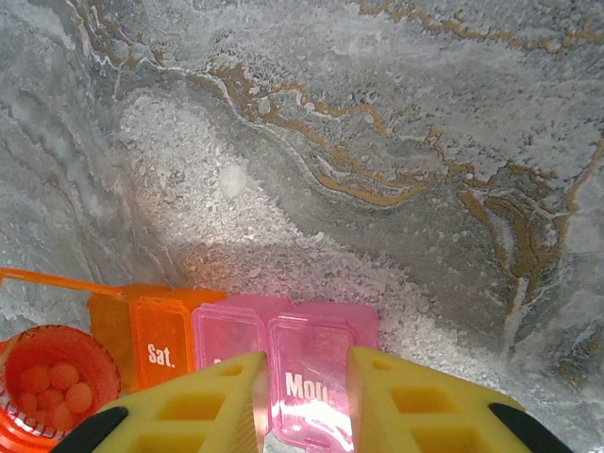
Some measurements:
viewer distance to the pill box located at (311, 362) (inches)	3.9
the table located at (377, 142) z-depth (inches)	4.3
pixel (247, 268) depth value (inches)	5.3
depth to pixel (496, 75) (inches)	3.7
